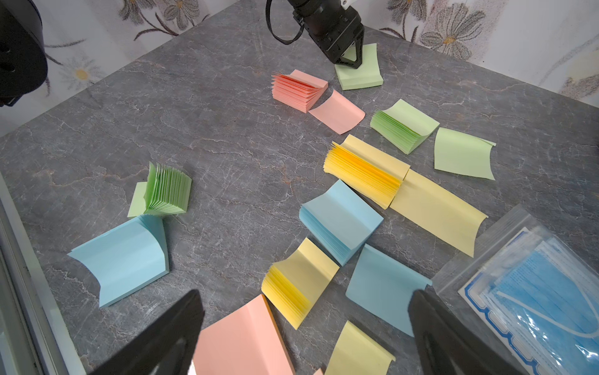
(1) To put the loose blue page located at (x=382, y=285) where the mask packet located at (x=534, y=292) is, should it go right or left in the photo?
(A) left (B) right
Solution: (B) right
(2) is the loose blue page located at (x=382, y=285) down or up from the loose yellow page located at (x=353, y=353) in the photo? choose one
(A) up (B) down
Solution: (A) up
(3) which way sideways does the loose yellow page located at (x=353, y=353) need to go in the picture to line up with the gripper?
(A) right (B) left
Solution: (B) left
(4) To reach the curled blue block located at (x=124, y=257), does the mask packet located at (x=534, y=292) need to go left or right, judging by the image?
(A) left (B) right
Solution: (A) left
